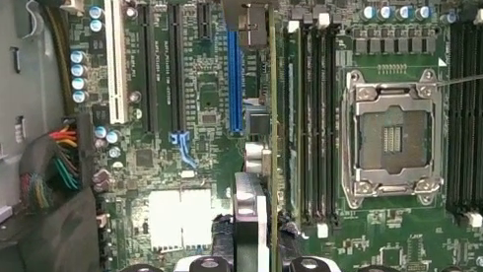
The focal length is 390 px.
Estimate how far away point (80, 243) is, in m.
0.227
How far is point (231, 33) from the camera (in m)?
0.267
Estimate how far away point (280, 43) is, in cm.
27.7
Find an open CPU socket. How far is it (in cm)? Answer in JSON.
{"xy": [392, 134], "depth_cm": 28.5}
